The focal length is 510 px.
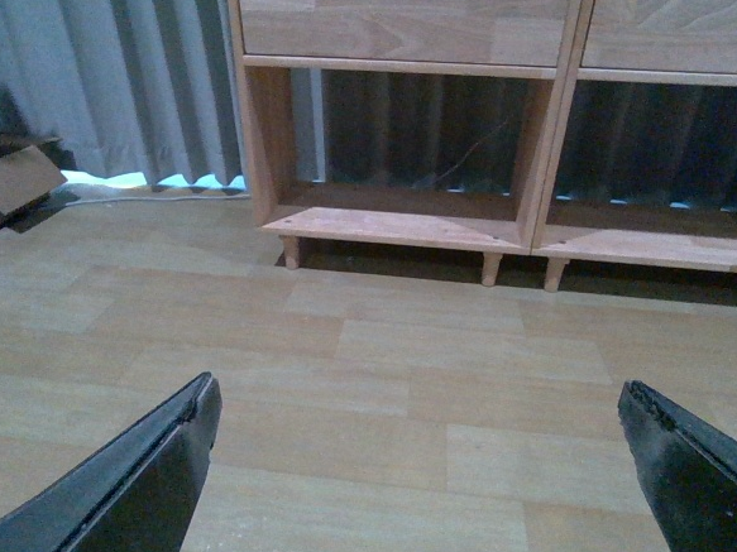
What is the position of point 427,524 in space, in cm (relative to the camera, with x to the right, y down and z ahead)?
(7.6, 31.7, 63.0)

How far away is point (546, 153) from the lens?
38.35 inches

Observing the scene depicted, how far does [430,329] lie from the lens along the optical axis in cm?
97.9

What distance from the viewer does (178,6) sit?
1244 millimetres

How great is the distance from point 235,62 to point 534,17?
54.5 cm

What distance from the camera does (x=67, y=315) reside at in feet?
3.311

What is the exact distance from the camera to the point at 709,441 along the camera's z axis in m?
0.079

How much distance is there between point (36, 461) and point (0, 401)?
170 mm

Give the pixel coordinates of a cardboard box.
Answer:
(14, 183)

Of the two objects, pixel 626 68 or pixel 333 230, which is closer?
pixel 626 68

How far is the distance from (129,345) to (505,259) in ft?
2.752

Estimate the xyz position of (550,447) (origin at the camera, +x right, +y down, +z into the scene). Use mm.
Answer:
(270, 255, 735)

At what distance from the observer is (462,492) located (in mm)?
672

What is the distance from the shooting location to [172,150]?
1.470 meters

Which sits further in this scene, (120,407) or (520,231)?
(520,231)

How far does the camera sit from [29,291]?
1080 mm

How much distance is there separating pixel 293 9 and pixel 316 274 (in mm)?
530

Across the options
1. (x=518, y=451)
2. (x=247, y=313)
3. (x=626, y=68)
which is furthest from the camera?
(x=247, y=313)
